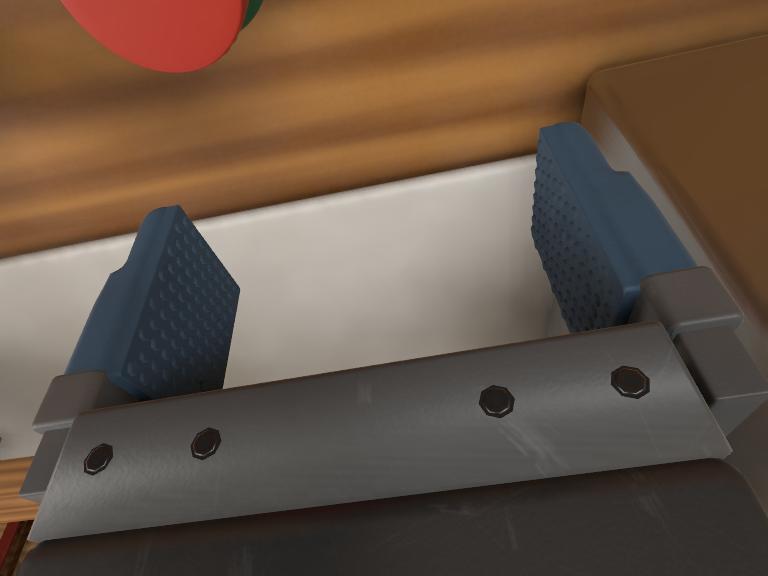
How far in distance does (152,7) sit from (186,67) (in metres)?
0.019

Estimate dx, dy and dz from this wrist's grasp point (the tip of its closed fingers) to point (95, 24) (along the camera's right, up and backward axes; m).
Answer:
(-0.087, 0.064, -0.013)

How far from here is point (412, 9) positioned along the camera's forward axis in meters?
0.227

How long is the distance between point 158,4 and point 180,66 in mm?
19

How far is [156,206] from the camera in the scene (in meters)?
0.317

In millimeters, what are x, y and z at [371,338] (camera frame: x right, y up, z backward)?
(-13, -51, -450)

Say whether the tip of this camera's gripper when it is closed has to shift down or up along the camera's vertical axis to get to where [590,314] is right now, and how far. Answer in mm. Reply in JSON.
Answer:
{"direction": "down", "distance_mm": 25}

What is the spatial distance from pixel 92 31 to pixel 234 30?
0.045m

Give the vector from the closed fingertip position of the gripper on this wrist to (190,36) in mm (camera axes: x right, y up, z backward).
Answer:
(-59, 63, -17)

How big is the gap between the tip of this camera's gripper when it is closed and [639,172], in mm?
154

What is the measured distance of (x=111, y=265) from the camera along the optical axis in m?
0.345

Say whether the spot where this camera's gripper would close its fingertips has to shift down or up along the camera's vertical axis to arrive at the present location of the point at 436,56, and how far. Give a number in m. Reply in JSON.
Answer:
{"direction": "up", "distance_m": 0.108}

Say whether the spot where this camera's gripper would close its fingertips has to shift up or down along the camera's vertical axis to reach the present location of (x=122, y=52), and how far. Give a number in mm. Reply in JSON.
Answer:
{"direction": "up", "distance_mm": 59}

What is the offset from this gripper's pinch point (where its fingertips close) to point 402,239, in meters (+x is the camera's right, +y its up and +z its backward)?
(0.019, 0.017, -0.211)

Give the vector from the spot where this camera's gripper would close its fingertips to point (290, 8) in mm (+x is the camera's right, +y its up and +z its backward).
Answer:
(-42, 120, -94)

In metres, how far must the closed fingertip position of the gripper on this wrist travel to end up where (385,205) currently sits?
0.187

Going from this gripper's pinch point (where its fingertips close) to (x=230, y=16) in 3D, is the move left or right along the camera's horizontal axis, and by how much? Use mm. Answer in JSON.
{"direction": "left", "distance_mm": 44}

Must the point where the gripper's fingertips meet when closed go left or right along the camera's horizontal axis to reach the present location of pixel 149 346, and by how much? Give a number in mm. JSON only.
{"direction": "left", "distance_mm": 47}

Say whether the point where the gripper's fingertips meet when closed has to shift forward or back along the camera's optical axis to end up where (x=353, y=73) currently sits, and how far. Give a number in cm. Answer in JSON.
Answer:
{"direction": "forward", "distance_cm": 12.1}

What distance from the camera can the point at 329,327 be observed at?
43.0 cm
